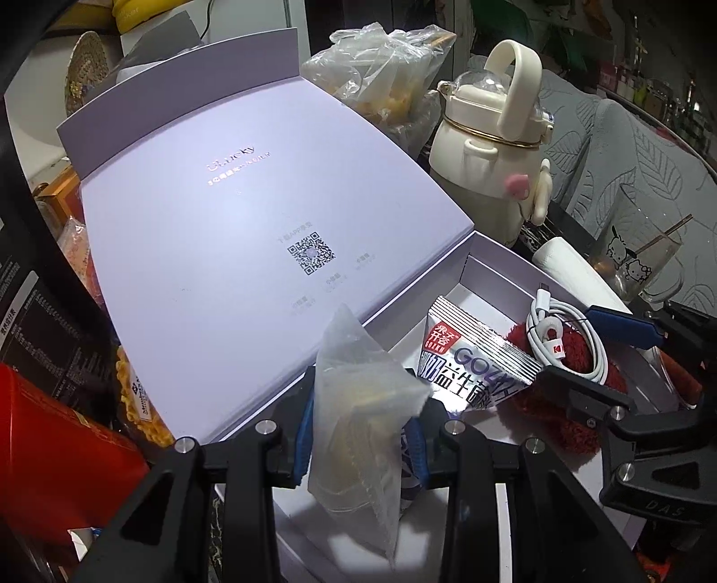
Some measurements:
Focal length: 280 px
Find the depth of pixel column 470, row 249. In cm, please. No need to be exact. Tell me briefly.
I'd estimate 19 cm.
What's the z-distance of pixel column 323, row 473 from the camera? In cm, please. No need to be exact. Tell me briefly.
Depth: 8 cm.
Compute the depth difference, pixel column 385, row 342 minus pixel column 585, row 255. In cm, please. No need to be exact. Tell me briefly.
Roughly -8 cm.
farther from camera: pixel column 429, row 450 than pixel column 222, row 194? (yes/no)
no
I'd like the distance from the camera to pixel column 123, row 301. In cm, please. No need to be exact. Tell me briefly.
It's 11 cm away.
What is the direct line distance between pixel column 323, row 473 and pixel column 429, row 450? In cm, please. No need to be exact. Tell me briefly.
About 3 cm, straight-line.
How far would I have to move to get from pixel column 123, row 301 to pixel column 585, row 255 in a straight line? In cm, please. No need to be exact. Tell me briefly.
approx 43 cm
